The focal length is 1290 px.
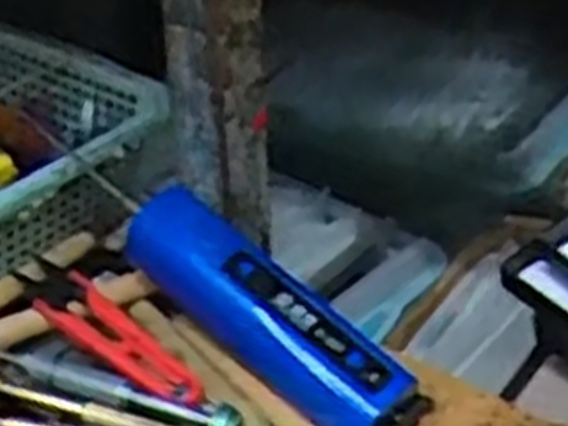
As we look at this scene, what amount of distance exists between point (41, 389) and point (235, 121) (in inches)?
5.26

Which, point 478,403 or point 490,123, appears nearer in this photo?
point 478,403

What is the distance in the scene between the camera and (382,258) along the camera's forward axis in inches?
30.65

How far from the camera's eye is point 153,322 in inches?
22.26

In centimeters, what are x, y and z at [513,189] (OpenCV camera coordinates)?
(15.7, -1.7, 89.1)

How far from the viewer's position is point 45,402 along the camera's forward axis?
51.5cm

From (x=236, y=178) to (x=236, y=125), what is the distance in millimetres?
26

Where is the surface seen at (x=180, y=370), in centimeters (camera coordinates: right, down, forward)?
(-4.3, 6.5, 53.9)

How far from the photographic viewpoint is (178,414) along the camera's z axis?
51.5 centimetres

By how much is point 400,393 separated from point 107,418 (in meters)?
0.115

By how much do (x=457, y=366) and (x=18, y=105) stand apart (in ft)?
0.897

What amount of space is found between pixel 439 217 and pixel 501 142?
114 mm

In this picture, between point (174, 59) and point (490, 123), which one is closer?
point (174, 59)

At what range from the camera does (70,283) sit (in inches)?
22.14

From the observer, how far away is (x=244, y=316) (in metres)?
0.519

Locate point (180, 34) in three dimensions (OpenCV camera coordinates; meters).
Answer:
(-0.042, -0.071, 0.512)

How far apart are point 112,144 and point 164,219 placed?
69mm

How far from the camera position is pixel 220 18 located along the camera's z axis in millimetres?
499

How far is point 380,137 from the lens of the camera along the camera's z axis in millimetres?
874

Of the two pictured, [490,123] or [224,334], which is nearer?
[224,334]

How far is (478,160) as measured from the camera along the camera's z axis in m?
0.873
